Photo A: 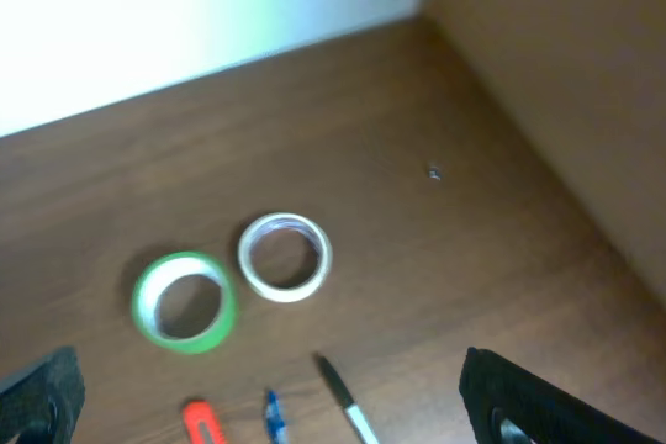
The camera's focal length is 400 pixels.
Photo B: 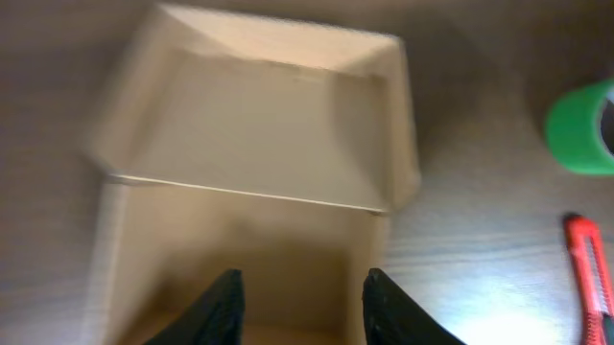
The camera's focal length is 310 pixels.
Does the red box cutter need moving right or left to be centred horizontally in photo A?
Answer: right
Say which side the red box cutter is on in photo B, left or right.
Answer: right
